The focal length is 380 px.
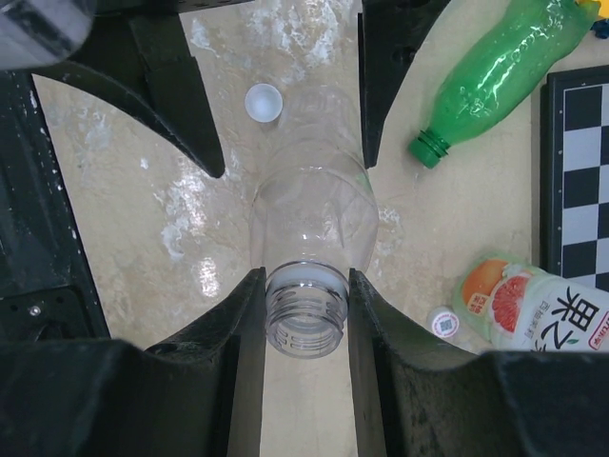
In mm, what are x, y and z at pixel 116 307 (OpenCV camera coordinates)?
(-185, 70, 352)

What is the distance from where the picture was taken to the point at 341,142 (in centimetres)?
18.6

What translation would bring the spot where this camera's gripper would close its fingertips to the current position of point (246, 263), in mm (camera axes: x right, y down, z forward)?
(-60, 9, 204)

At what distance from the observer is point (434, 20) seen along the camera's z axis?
10.8 centimetres

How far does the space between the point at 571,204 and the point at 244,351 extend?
0.37 meters

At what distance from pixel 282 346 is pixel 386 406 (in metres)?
0.07

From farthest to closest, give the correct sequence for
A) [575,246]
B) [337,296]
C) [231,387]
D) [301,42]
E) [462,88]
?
1. [575,246]
2. [301,42]
3. [462,88]
4. [337,296]
5. [231,387]

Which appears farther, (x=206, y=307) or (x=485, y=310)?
(x=206, y=307)

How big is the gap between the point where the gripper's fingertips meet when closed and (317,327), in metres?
0.03

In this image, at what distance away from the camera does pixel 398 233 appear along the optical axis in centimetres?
36.0

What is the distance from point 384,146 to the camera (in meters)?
0.34

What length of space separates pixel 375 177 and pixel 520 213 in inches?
5.99

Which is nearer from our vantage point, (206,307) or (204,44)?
(204,44)

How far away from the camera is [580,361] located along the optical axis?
3.3 cm

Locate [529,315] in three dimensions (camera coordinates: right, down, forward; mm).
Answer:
(163, 61, 278)

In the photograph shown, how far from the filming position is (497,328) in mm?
295

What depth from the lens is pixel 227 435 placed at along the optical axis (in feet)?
0.25

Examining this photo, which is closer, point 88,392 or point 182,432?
point 88,392

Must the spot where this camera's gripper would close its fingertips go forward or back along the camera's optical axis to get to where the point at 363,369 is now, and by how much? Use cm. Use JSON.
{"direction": "back", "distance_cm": 5.0}

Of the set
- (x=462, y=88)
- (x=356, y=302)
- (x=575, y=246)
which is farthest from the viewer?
(x=575, y=246)

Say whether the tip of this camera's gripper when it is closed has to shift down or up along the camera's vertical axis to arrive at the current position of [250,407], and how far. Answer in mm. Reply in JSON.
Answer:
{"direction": "down", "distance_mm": 29}

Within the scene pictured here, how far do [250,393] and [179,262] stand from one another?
0.27 metres

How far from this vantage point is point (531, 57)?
0.28 m

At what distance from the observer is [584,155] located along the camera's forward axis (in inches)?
13.25

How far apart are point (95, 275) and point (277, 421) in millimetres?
235

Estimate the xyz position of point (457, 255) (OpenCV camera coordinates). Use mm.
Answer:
(144, 21, 370)

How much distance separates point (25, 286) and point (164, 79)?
0.938 ft
